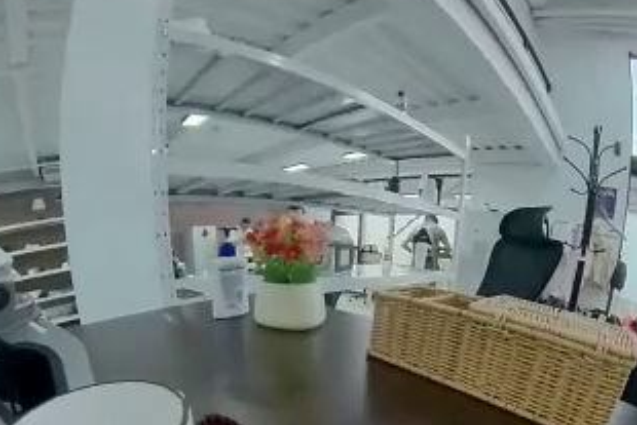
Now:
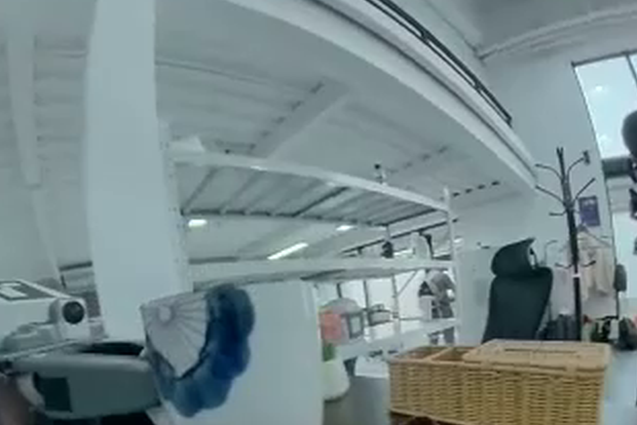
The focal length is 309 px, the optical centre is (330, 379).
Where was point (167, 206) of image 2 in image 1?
[153, 86]
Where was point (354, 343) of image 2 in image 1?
[339, 277]
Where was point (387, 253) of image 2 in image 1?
[392, 189]
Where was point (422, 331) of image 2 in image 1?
[412, 279]
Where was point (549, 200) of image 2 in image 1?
[574, 176]
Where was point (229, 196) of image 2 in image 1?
[229, 91]
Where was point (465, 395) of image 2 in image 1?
[463, 351]
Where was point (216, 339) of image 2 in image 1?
moved
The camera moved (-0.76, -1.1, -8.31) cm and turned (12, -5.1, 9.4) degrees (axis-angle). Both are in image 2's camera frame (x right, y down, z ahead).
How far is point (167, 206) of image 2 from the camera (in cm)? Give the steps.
Same point in image 1: (153, 86)
Lens distortion: too large to triangulate
Depth by eye ≈ 80.9 cm
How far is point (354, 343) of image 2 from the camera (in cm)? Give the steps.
Same point in image 1: (339, 277)
Lens distortion: small
With the camera's turn undone = (339, 277) rotated by (-12, 5.1, -9.4) degrees = (355, 342)
Shift in x = 355 - 354 = 1 px, too small to triangulate
Depth by eye ≈ 162.8 cm
